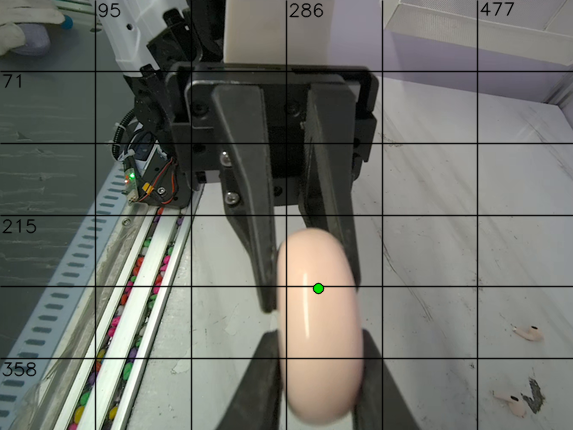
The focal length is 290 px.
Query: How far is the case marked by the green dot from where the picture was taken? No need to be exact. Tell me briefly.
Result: Depth: 71 mm.
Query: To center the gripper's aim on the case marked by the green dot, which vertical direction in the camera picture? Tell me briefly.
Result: Shift up, then it points at the case marked by the green dot.
